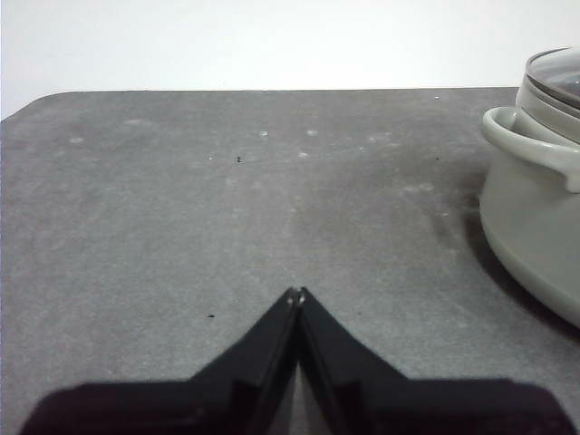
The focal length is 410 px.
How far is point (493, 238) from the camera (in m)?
0.303
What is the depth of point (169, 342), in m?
0.263
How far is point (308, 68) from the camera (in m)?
0.716
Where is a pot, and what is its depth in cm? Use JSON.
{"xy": [535, 218], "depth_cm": 25.7}
